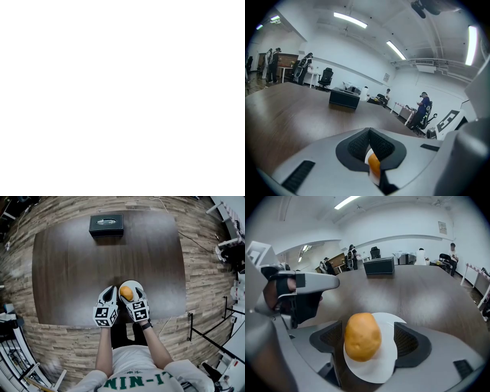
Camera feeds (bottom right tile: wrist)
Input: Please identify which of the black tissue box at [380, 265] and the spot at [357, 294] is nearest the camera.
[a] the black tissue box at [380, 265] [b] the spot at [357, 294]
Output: [b] the spot at [357, 294]
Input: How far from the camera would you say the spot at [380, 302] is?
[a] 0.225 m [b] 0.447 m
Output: [a] 0.225 m
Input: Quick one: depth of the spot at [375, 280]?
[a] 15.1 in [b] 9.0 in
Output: [a] 15.1 in
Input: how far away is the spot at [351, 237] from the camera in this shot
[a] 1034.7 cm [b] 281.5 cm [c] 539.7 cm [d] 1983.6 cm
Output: [b] 281.5 cm
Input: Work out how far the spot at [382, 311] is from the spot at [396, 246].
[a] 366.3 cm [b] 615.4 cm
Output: [a] 366.3 cm
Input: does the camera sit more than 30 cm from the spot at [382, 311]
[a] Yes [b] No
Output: [b] No
